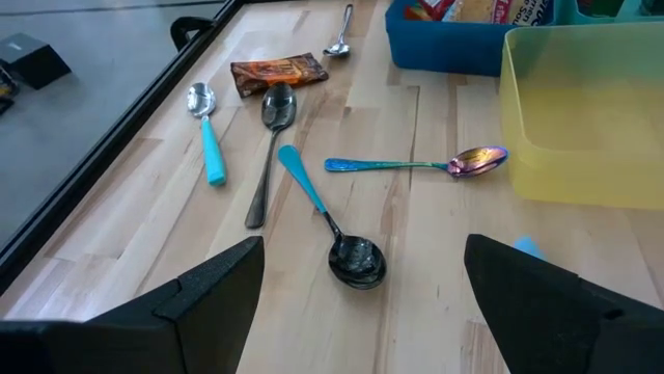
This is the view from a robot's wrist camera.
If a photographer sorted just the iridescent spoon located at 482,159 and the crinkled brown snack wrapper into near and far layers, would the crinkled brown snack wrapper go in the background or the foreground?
The background.
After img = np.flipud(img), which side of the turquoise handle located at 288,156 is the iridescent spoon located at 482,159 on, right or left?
Right.
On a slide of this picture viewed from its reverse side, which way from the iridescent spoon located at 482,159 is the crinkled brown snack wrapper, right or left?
Right.
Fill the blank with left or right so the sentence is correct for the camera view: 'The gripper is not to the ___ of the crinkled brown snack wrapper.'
Left.
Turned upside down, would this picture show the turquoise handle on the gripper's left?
No.
